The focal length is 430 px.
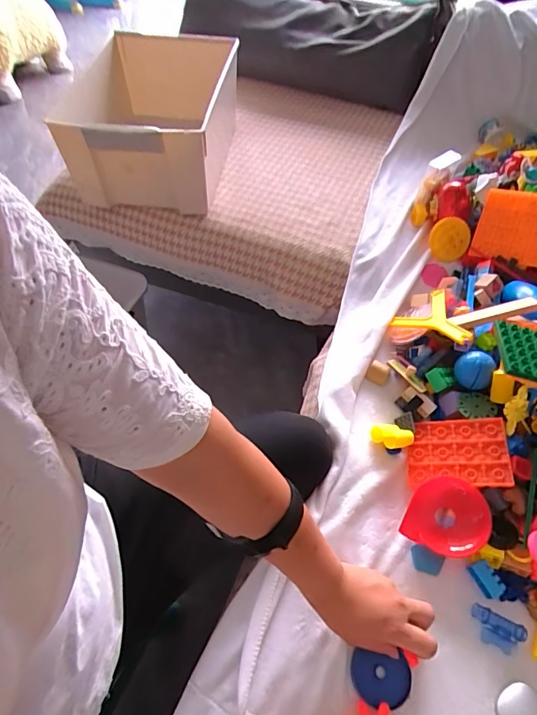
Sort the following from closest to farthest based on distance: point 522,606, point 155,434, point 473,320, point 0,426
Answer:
1. point 0,426
2. point 155,434
3. point 522,606
4. point 473,320

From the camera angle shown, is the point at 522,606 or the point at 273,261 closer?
the point at 522,606

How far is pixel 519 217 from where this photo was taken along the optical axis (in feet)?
2.504

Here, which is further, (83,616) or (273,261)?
(273,261)

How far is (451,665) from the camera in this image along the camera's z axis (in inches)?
18.54

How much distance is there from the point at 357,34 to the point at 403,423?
3.188 feet

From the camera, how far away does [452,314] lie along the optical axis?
2.292 feet

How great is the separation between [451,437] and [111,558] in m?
0.451

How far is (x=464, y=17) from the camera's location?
1.023m

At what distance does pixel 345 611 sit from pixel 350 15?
1360 mm

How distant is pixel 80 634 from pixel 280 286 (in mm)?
652

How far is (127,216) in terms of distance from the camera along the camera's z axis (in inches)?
34.59

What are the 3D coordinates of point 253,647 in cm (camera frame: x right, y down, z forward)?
(-1.6, 31.9, 46.9)

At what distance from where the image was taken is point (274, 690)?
1.483 feet

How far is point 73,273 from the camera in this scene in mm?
239

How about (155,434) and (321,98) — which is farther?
(321,98)

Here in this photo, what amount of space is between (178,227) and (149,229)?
0.200 feet

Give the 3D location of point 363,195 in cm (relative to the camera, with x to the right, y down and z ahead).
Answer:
(20.2, -34.5, 91.0)

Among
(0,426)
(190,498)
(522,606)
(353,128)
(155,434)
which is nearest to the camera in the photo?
(0,426)

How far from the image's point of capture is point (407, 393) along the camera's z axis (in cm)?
63.7

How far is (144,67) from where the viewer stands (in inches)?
39.54

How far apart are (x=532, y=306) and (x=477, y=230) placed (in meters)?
0.232

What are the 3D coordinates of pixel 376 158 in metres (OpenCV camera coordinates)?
(0.250, -0.462, 0.990)
